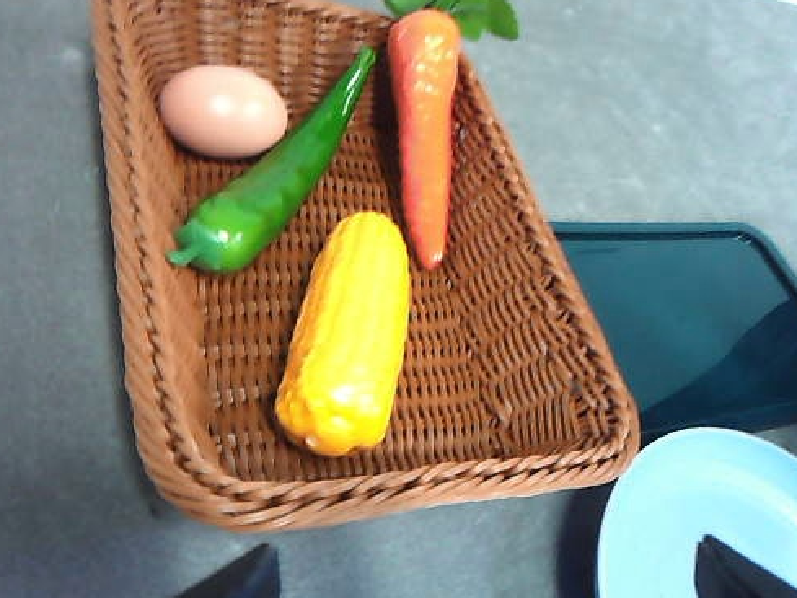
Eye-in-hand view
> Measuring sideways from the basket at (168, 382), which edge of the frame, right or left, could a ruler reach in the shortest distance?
left
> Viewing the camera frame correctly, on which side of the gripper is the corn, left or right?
left
